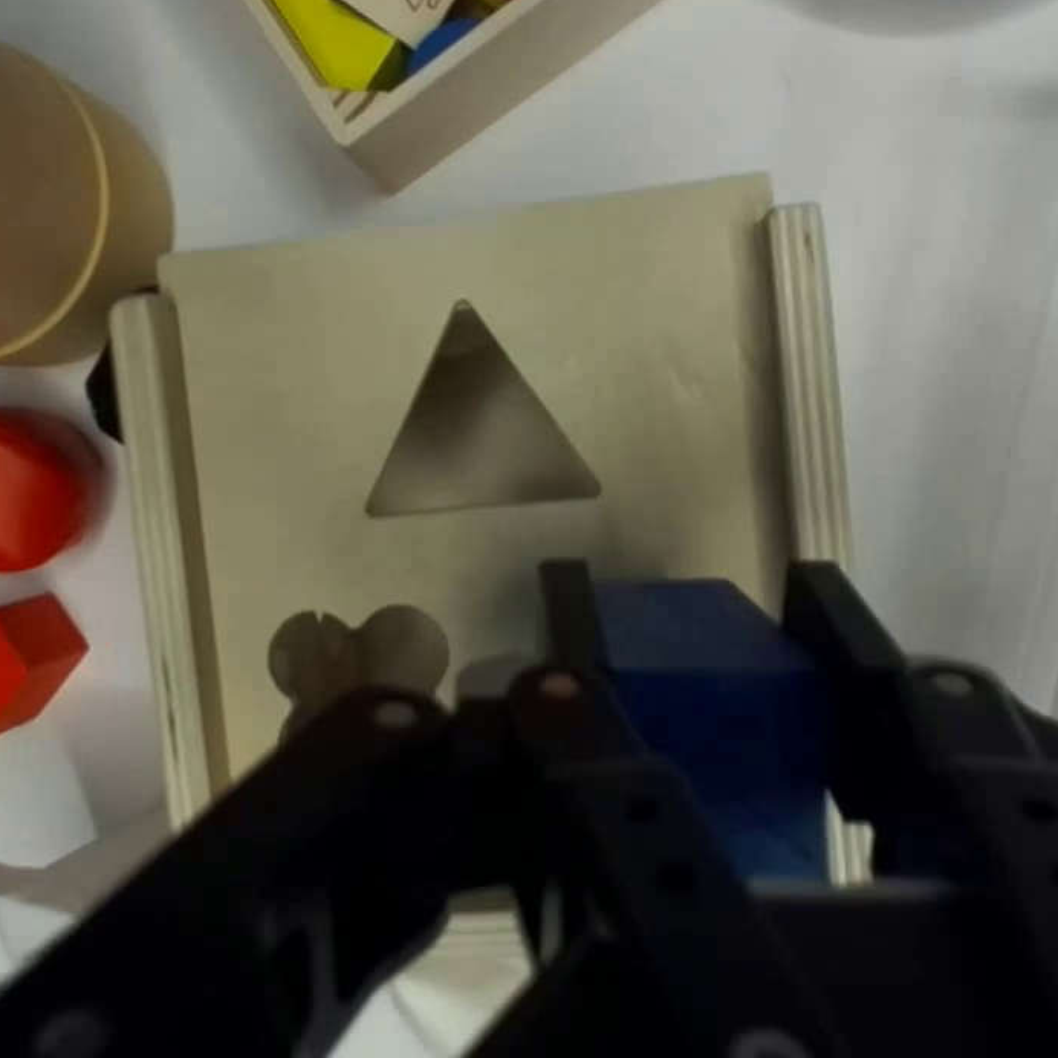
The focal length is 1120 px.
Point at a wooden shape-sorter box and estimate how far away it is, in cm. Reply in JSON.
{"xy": [442, 405], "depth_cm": 22.7}
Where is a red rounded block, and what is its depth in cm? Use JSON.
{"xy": [6, 467], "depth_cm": 33.3}
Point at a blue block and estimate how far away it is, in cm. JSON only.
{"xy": [720, 693], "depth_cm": 14.3}
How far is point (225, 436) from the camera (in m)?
0.233
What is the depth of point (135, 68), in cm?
36.1
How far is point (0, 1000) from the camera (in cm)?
8.3
